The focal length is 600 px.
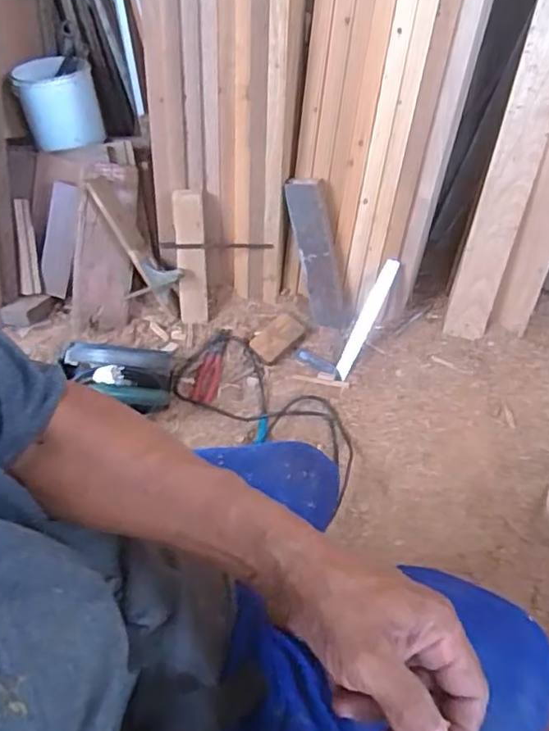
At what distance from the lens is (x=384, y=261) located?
1268 mm

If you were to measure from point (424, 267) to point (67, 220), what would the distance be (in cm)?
86.5

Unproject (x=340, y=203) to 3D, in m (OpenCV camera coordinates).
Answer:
(0.146, -0.358, 1.218)

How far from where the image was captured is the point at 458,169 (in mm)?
1390

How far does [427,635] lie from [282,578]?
0.275 feet

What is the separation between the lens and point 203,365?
54.69 inches

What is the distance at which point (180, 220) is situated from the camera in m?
1.293

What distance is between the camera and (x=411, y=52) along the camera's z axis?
990mm

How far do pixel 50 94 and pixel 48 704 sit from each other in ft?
4.236

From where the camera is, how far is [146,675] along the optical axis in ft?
1.339

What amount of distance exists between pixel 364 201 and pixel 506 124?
12.13 inches

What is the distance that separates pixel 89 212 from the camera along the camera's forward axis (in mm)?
1329

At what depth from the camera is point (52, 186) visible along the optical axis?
1.336 meters

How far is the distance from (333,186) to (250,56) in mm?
302

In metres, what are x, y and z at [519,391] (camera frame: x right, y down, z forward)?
(0.531, 0.035, 1.265)

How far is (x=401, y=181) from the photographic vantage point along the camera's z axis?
3.769ft

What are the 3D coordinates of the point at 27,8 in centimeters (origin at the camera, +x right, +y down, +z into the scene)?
(-56.9, -85.5, 135.5)
